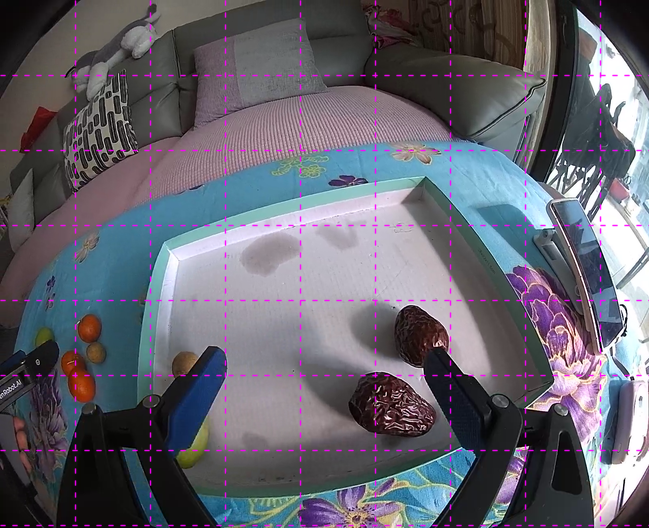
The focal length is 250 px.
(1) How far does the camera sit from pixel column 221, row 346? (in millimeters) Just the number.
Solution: 184
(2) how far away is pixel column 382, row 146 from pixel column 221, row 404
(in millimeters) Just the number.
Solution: 392
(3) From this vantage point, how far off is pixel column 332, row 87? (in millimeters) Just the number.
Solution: 610
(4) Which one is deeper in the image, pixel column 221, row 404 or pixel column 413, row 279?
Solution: pixel column 413, row 279
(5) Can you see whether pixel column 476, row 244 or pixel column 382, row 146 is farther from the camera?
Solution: pixel column 382, row 146
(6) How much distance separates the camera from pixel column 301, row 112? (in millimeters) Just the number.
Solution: 457
